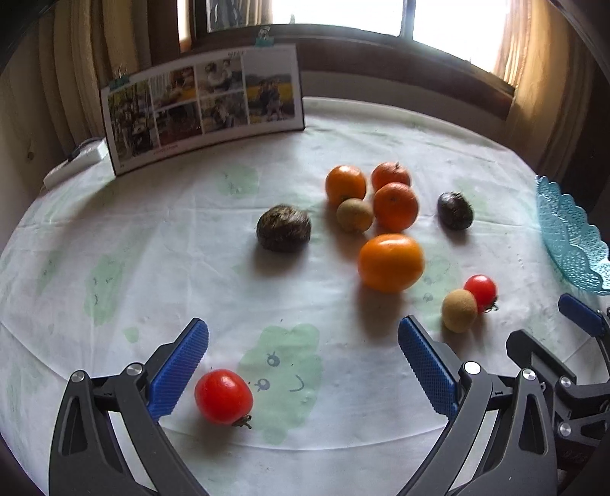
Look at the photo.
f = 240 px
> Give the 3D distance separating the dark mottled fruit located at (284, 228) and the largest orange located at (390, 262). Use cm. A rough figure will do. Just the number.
7
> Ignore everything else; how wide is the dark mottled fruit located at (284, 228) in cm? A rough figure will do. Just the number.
4
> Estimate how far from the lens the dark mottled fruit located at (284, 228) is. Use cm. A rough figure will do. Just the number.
16
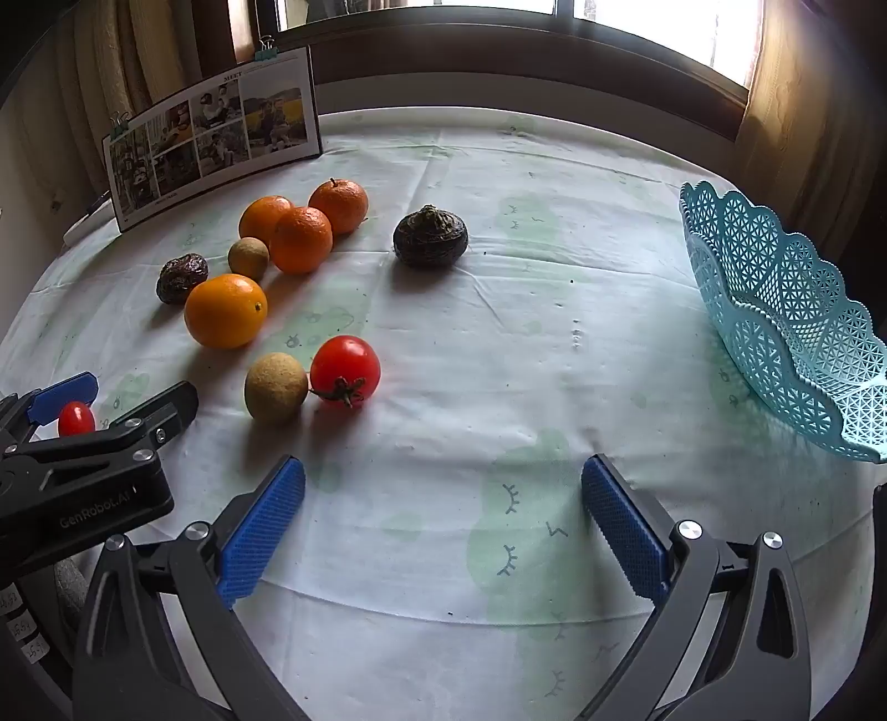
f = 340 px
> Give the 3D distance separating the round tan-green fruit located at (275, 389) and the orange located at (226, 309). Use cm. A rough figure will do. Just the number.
5
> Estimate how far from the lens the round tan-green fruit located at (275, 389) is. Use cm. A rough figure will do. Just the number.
11
